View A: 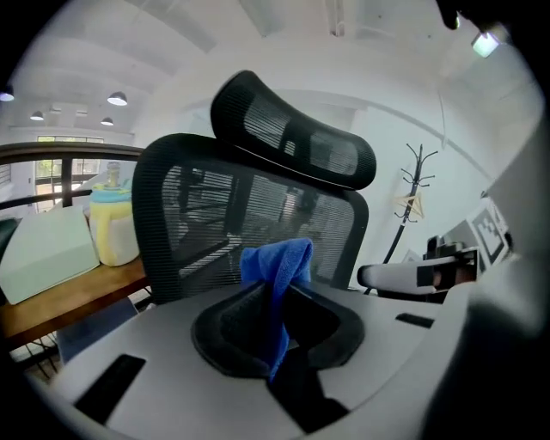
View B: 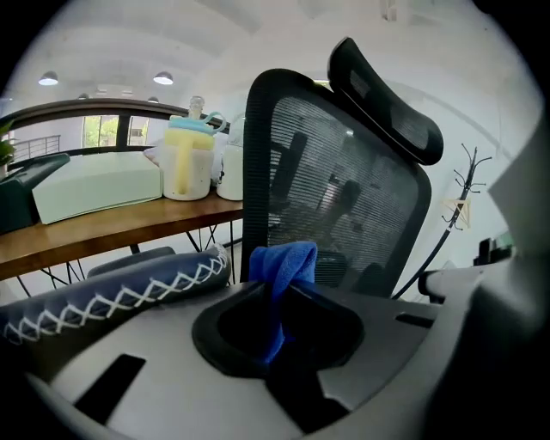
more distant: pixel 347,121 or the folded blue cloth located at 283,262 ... Pixel 347,121
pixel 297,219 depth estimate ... 19.5 centimetres
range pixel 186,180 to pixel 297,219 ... 19.8 centimetres
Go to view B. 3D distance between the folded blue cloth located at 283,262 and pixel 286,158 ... 14.1 centimetres
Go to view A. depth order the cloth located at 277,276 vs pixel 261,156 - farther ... Pixel 261,156
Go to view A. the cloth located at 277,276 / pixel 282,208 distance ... 16.0 centimetres
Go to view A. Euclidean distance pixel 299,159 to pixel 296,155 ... 1.0 centimetres
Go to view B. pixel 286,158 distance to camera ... 17.2 centimetres
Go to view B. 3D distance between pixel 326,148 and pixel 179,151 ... 24.7 centimetres
